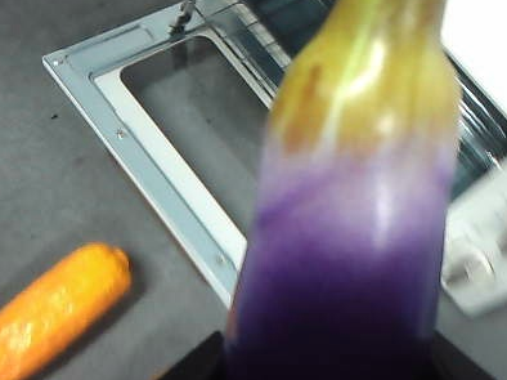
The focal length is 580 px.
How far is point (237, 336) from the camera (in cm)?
9.7
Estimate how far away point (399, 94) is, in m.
0.088
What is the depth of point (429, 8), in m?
0.091
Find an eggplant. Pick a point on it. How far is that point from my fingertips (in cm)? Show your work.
Where the fingertips would meet: at (323, 347), depth ≈ 12.3 cm
Eggplant: at (330, 329), depth ≈ 8.8 cm
Ahead = object depth - fingertip depth = 8.8 - 12.3 = -3.5 cm
Right of the fingertips ≈ 0.1 cm
Down from the fingertips ≈ -1.1 cm
Distance = √(ahead² + right² + down²) = √((-3.5)² + 0.1² + (-1.1)²) = 3.7 cm
